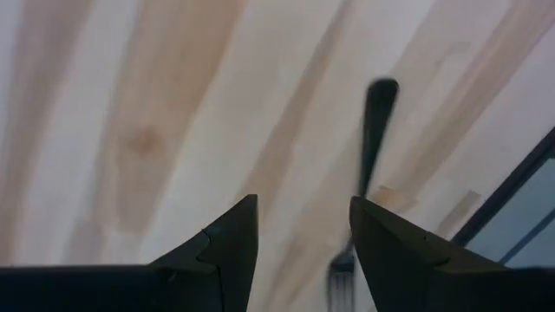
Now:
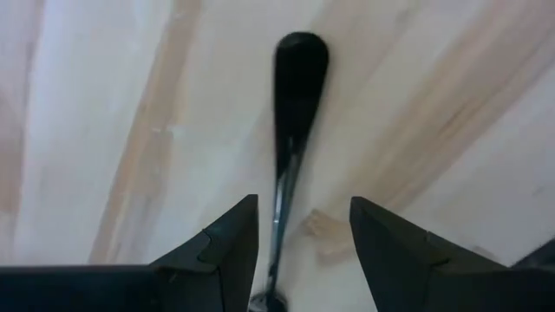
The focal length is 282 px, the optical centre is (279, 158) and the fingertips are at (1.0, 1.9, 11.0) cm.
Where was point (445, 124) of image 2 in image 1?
[457, 119]
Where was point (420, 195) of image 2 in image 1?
[441, 164]
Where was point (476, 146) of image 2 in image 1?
[471, 130]
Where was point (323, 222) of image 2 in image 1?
[386, 193]
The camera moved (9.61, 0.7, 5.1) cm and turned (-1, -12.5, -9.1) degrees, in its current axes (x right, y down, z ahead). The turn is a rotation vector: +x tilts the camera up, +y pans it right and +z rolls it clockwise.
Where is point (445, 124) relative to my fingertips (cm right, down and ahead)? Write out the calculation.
In image 1: (457, 119)
Lens distortion: small
With the camera's turn undone = (457, 119) rotated by (1, 12.5, 9.1) degrees = (565, 146)
Shift in x = 565 - 445 = 120 px
Pixels from centre = 565 - 279 = 286 px
Depth = (focal length * move right - pixels from centre * move ahead) / shift = (282 * 9.61 - 286 * 5.1) / 120 = (2710.02 - 1458.6) / 120 = 1251.42 / 120 = 10.4 cm
Right of the camera = (x - centre x) * depth / focal length = (445 - 279) * 10.4 / 282 = 6.1 cm
Down from the camera = (y - centre y) * depth / focal length = (124 - 158) * 10.4 / 282 = -1.3 cm
From the fingertips = (right, down, depth) - fingertips = (6.1, -1.3, 10.4) - (1.0, 1.9, 11.0) = (5.1, -3.2, -0.6) cm
Between the fingers? no
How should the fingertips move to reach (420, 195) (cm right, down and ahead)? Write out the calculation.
In image 1: (441, 164)
Lens distortion: small
With the camera's turn undone = (441, 164) rotated by (1, 12.5, 9.1) degrees = (532, 195)
Shift in x = 532 - 420 = 112 px
Pixels from centre = 532 - 279 = 253 px
Depth = (focal length * move right - pixels from centre * move ahead) / shift = (282 * 9.61 - 253 * 5.1) / 112 = (2710.02 - 1290.3) / 112 = 1419.72 / 112 = 12.7 cm
Right of the camera = (x - centre x) * depth / focal length = (420 - 279) * 12.7 / 282 = 6.3 cm
Down from the camera = (y - centre y) * depth / focal length = (195 - 158) * 12.7 / 282 = 1.7 cm
From the fingertips = (right, down, depth) - fingertips = (6.3, 1.7, 12.7) - (1.0, 1.9, 11.0) = (5.3, -0.2, 1.7) cm
Between the fingers? no
